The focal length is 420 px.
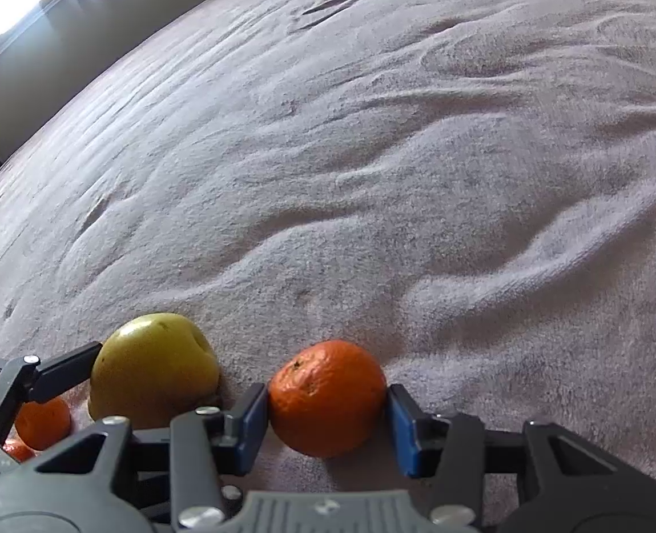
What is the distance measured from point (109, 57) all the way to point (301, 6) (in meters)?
1.631

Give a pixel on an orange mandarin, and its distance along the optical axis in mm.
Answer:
(328, 401), 124 mm

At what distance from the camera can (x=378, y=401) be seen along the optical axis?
0.130 metres

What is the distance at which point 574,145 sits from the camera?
0.682ft

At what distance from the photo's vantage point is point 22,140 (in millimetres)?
1720

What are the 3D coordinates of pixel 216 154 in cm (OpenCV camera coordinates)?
(-9.7, -9.9, 36.0)

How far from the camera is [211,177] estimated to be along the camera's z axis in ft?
1.103

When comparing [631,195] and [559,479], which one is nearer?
[559,479]

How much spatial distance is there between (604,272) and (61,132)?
1119mm

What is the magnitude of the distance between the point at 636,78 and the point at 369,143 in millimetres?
202

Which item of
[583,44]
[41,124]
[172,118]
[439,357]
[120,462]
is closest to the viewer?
[120,462]

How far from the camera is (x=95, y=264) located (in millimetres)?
347

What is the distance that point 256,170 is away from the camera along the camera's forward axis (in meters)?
0.309

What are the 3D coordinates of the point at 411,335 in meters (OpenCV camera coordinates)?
(0.036, 0.030, 0.183)

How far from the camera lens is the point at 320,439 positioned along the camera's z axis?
4.92 inches

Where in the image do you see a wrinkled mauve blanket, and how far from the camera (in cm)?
[449,137], 24.8 cm

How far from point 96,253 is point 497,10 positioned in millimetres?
455

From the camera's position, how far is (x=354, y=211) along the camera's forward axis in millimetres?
243

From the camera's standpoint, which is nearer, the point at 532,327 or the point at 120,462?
the point at 120,462
